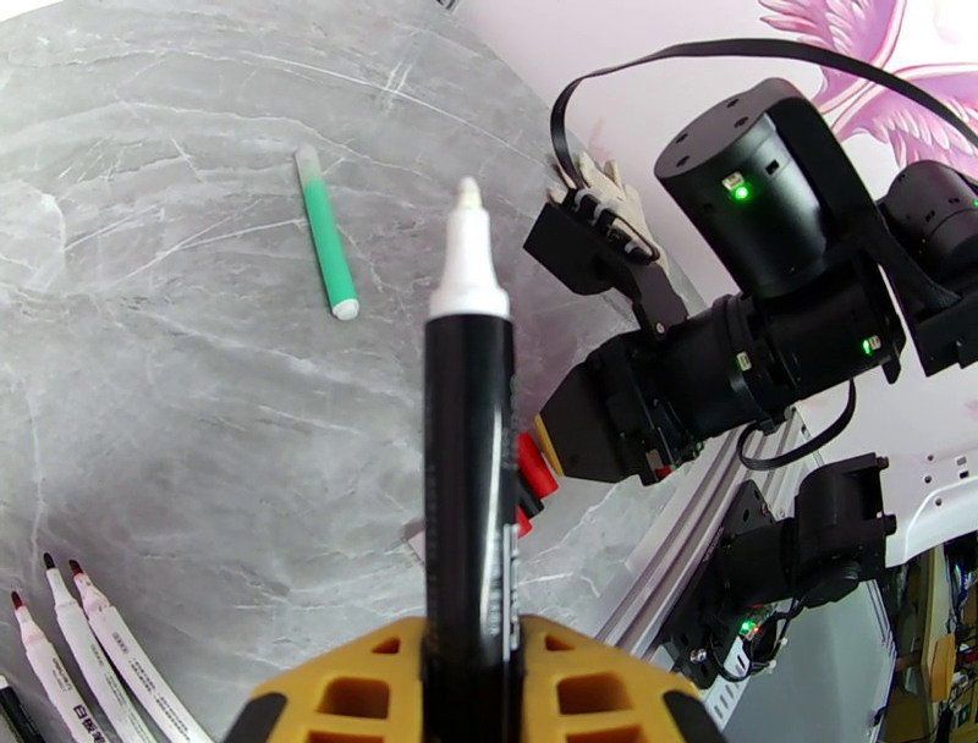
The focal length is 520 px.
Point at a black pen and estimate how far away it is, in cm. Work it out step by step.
Position in the image: (467, 464)
Edges: (424, 460), (515, 460)
Span in the image = 515 - 424 = 91 px
Physical span ≈ 1.3 cm
Distance = focal length · physical span / span in the image = 520 · 1.3 / 91 = 7.4 cm
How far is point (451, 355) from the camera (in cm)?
7.7
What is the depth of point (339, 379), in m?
0.26
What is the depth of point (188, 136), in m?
0.27
